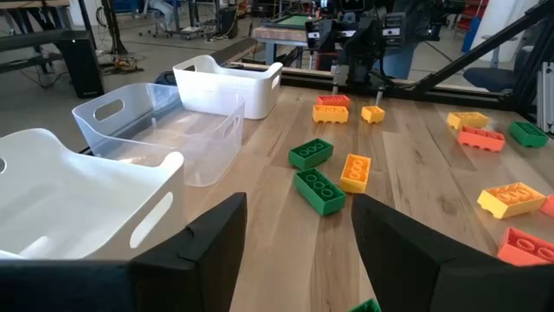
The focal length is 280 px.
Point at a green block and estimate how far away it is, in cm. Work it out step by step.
Location: (325, 198)
Edge pixels: (299, 171), (338, 210)
Size in the image = sqrt((338 - 299)**2 + (210 - 171)**2) = 55 px
True size ~ 6.8 cm
Depth = focal length * true size / size in the image = 280 * 6.8 / 55 = 34.6 cm
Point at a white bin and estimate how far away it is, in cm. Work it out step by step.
Location: (254, 85)
Edge pixels: (177, 82), (278, 92)
Size in the image = sqrt((278 - 177)**2 + (92 - 82)**2) = 101 px
True size ~ 19.5 cm
Depth = focal length * true size / size in the image = 280 * 19.5 / 101 = 54.1 cm
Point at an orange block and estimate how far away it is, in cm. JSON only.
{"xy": [478, 138], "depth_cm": 47.1}
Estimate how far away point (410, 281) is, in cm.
6.9
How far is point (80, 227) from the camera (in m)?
0.287
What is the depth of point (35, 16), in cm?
278.4
